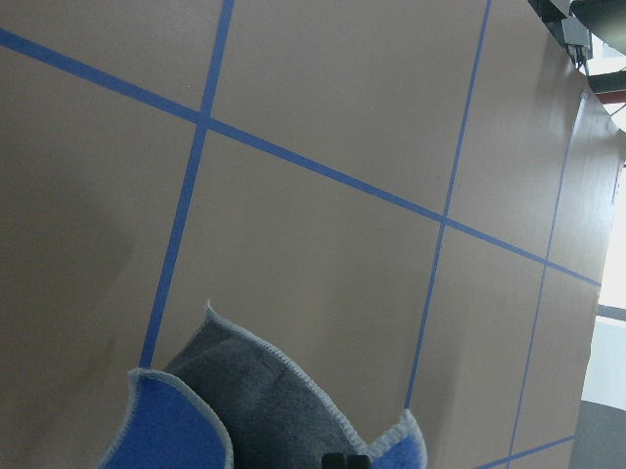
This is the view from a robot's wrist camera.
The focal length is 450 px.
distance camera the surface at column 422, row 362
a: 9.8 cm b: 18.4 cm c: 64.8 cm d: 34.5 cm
c: 64.8 cm
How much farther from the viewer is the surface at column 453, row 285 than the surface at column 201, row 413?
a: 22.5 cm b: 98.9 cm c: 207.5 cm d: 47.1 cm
d: 47.1 cm
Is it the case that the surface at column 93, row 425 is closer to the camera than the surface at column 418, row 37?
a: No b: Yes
b: Yes
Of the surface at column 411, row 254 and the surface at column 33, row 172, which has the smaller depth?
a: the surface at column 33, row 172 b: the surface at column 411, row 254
a: the surface at column 33, row 172
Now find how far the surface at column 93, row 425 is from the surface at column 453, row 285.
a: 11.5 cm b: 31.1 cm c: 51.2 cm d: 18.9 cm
c: 51.2 cm
